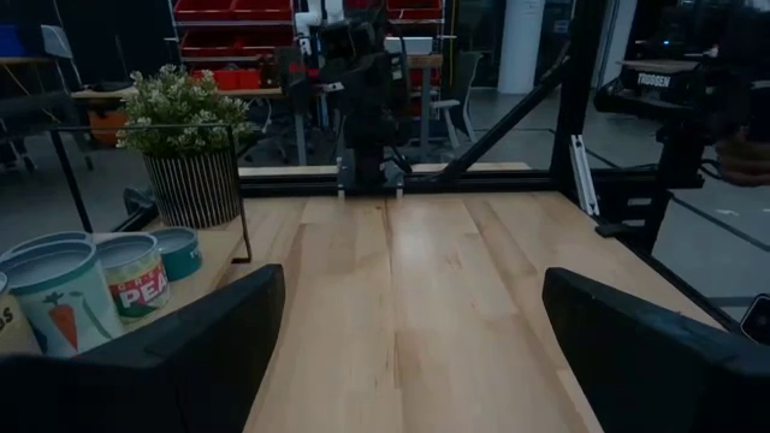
Cam-frame gripper up/down to face the tan can at (17,337) - Down
axial distance tip to the short teal can at (177,238) - 29.0 cm
side shift to align with the short teal can at (177,238) - 23.9 cm left
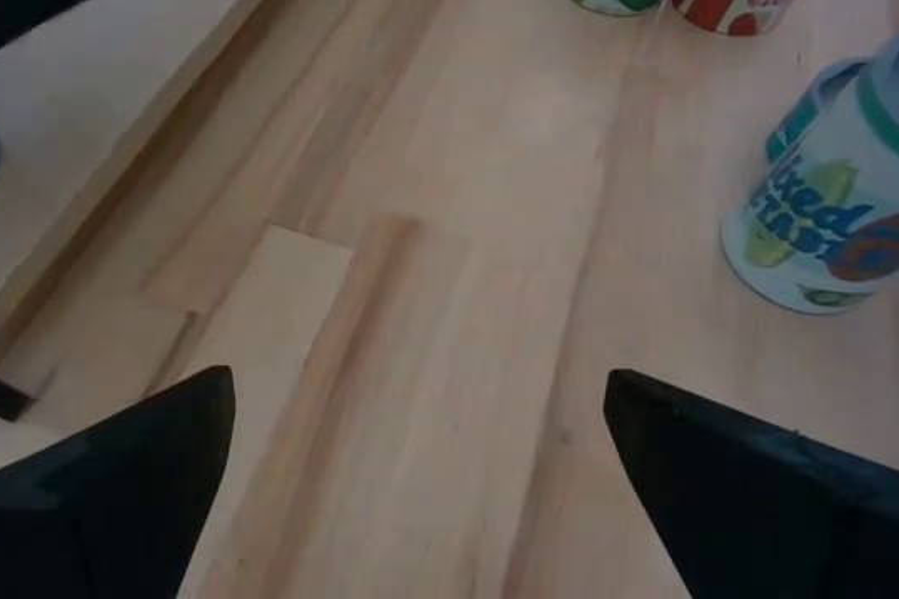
Cam-frame gripper up/down to face the can at (818,237) - Up
axial distance tip to the can at (818,237) - 9.4 cm
side shift to align with the can at (818,237) - 14.7 cm right
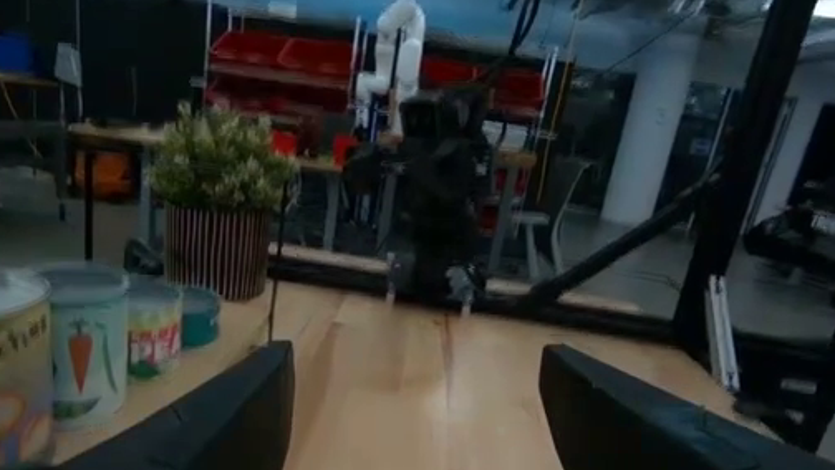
axial distance tip to the tall can at (90,313) - 18.7 cm
side shift to align with the tall can at (90,313) - 17.9 cm left
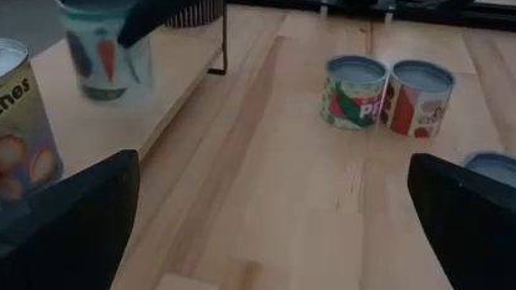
axial distance tip to the tan can at (420,87) - 27.4 cm
side shift to align with the silver-topped can at (357,71) - 10.5 cm right
